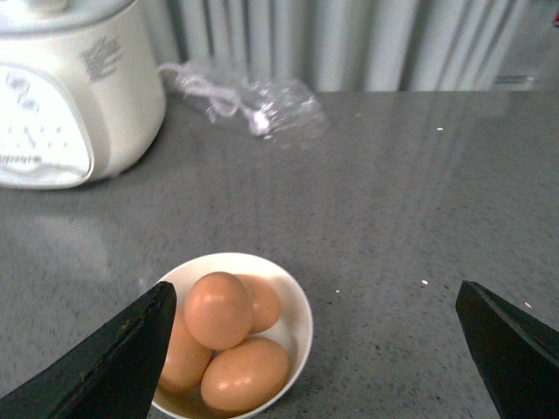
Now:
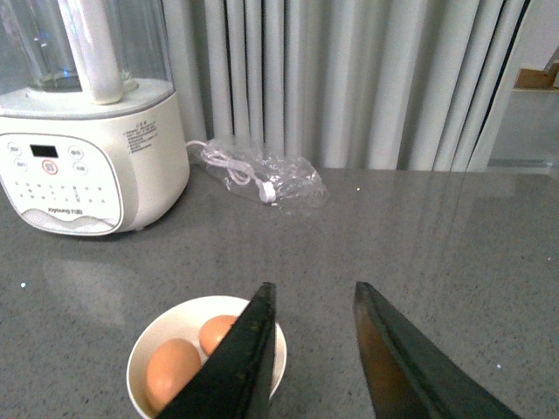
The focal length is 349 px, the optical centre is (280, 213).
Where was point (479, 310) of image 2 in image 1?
[503, 245]
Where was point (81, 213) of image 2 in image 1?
[41, 161]
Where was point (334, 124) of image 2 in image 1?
[329, 38]
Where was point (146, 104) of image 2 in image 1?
[101, 15]
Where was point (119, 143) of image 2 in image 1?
[74, 69]
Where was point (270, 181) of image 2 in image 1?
[261, 110]
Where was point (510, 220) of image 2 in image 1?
[525, 143]
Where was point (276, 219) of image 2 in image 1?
[272, 154]
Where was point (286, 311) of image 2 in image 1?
[296, 260]
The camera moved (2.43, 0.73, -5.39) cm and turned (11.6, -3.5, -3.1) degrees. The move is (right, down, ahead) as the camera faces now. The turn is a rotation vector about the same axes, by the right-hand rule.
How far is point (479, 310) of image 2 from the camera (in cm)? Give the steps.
Same point in image 1: (503, 245)
Lens distortion: small
Corrected for the turn = (503, 245) rotated by (-11.6, 3.5, 3.1) degrees = (541, 336)
Disparity in x = 541 − 479 = 62 px
Pixels from centre = 541 − 280 = 261 px
Depth = (focal length × move right − pixels from centre × move ahead) ÷ disparity = (349 × 2.43 − 261 × (-5.39)) ÷ 62 = (848.07 − (-1406.79)) ÷ 62 = 2254.86 ÷ 62 = 36.4 cm
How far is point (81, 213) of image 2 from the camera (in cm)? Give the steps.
Same point in image 1: (41, 161)
Lens distortion: small
Corrected for the turn = (41, 161) rotated by (-11.6, 3.5, 3.1) degrees = (75, 221)
Disparity in y = 221 − 213 = 8 px, too small to triangulate
Depth ≈ 41.6 cm
